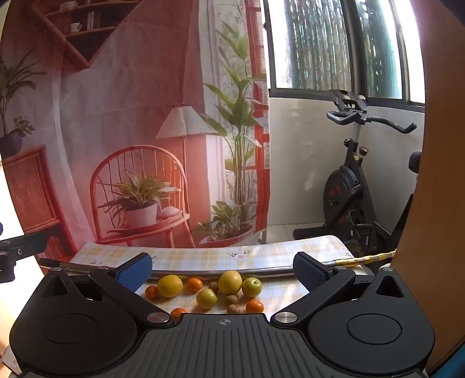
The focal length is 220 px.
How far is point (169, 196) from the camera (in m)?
0.890
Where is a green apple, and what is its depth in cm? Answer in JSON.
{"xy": [252, 285], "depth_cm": 46.2}
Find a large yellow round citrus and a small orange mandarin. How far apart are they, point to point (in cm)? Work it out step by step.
Large yellow round citrus: pixel (170, 285), depth ≈ 46.6 cm
Small orange mandarin: pixel (194, 285), depth ≈ 49.2 cm
Offset in the image plane ≈ 5.3 cm
Depth offset = 49.2 - 46.6 = 2.6 cm
Distance = sqrt(offset in the image plane^2 + depth offset^2) = sqrt(5.3^2 + 2.6^2) = 5.9 cm
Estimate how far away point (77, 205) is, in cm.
68.0
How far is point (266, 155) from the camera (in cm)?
111.3
